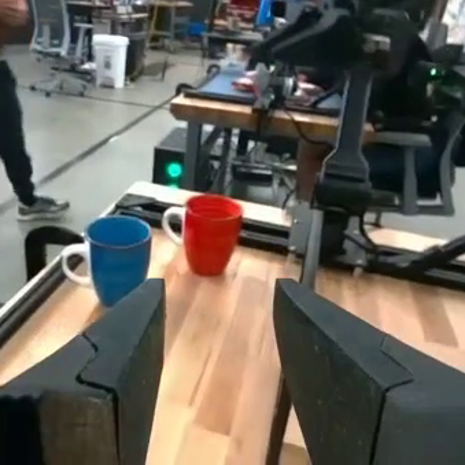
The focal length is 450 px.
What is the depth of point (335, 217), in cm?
71.7
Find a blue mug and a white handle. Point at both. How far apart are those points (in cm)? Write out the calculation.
Blue mug: pixel (117, 247), depth ≈ 53.9 cm
White handle: pixel (77, 250), depth ≈ 57.1 cm
Offset in the image plane ≈ 5.6 cm
Depth offset = 57.1 − 53.9 = 3.2 cm
Total distance = √(offset in the image plane² + depth offset²) = √(5.6² + 3.2²) = 6.4 cm
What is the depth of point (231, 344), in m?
0.552
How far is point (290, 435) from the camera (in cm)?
39.3
